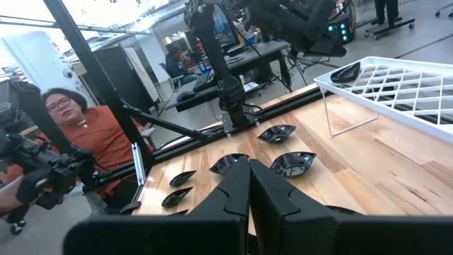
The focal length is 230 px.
Q: Is the glossy black angular mini plate at (x=291, y=163) to the left or right of the white lattice rack at (x=403, y=88) in the image?
A: left
Q: Should the glossy black angular mini plate at (x=291, y=163) go down or up in the frame in order to reach the white lattice rack at (x=403, y=88)?
A: up
